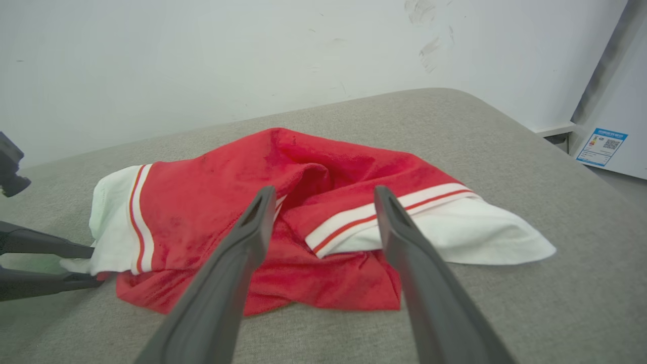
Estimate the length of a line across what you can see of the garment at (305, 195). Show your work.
Physical size ~ 13.4 cm
Opposite edges: (303, 134), (310, 304)
Size in pixels = sqrt((310 - 303)**2 + (304 - 134)**2) = 170 px
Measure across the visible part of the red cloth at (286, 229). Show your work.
Physical size ~ 13.9 cm
Opposite edges: (285, 304), (289, 130)
Size in pixels = sqrt((289 - 285)**2 + (304 - 130)**2) = 174 px
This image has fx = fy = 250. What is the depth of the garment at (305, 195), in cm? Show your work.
Depth = focal length * physical size / size in pixels = 250 * 13.4 / 170 = 19.7 cm
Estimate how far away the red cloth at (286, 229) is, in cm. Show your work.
Depth = focal length * physical size / size in pixels = 250 * 13.9 / 174 = 20.0 cm
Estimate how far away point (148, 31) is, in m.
0.463
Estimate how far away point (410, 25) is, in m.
0.523
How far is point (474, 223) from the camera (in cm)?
16.7
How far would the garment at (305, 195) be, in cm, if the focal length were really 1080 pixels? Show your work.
Depth = focal length * physical size / size in pixels = 1080 * 13.4 / 170 = 85.1 cm
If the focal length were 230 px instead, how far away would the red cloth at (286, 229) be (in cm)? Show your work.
Depth = focal length * physical size / size in pixels = 230 * 13.9 / 174 = 18.4 cm
